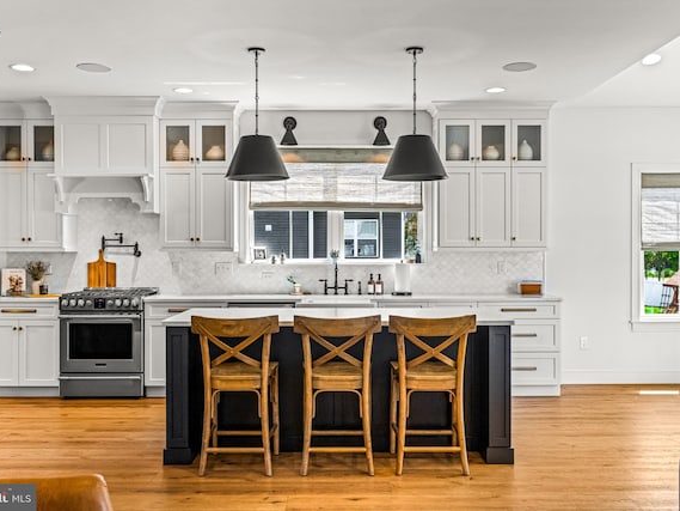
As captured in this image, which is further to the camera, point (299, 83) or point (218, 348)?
point (299, 83)

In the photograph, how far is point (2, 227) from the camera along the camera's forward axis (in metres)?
6.29

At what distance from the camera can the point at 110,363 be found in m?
5.97

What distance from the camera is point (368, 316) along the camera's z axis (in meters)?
3.94

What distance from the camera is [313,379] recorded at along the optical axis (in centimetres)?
396

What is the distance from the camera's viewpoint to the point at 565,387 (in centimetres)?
657

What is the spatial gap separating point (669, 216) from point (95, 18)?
5.55 meters

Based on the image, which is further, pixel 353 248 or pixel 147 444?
pixel 353 248

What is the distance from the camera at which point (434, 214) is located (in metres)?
6.58

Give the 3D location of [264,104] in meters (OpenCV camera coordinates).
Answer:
(-0.70, -1.39, 6.41)

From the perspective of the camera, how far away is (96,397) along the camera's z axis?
19.7ft

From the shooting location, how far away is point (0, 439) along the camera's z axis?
473 centimetres

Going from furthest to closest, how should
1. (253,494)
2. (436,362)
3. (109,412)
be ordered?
1. (109,412)
2. (436,362)
3. (253,494)

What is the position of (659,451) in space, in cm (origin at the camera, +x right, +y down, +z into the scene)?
(204, 126, 446)

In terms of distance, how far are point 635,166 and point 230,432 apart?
474 cm

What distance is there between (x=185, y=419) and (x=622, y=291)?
4543 millimetres

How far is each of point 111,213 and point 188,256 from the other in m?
0.83

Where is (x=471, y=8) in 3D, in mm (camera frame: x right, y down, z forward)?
(718, -1345, 3797)

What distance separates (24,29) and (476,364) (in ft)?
11.2

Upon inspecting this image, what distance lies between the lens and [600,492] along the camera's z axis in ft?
12.2

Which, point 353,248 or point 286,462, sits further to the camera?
point 353,248

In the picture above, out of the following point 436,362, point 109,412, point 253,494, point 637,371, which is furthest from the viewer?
point 637,371

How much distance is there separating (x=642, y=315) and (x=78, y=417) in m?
5.23
